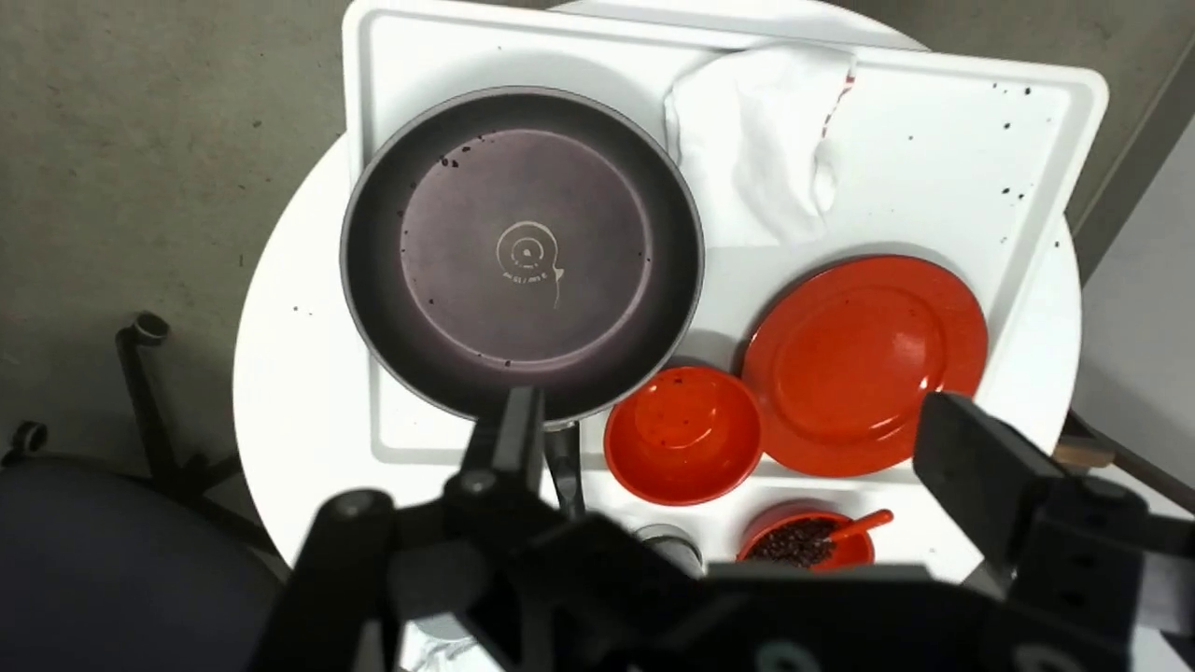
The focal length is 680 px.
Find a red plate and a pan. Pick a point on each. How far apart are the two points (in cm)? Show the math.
Red plate: pixel (869, 342), depth ≈ 70.5 cm
Pan: pixel (525, 253), depth ≈ 64.1 cm
Gap across the image ≈ 35.8 cm
Depth gap = 70.5 - 64.1 = 6.4 cm
Distance = sqrt(gap across the image^2 + depth gap^2) = sqrt(35.8^2 + 6.4^2) = 36.4 cm
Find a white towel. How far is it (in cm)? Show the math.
Pixel: (749, 105)
Edges: (758, 49), (764, 244)
Span in the image = sqrt((764 - 758)^2 + (244 - 49)^2) = 195 px
Real span ≈ 17.3 cm
Distance from the camera = focal length * real span / span in the image = 680 * 17.3 / 195 = 60.3 cm
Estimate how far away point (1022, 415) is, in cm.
77.0
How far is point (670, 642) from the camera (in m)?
0.077
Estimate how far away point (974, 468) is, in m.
0.134
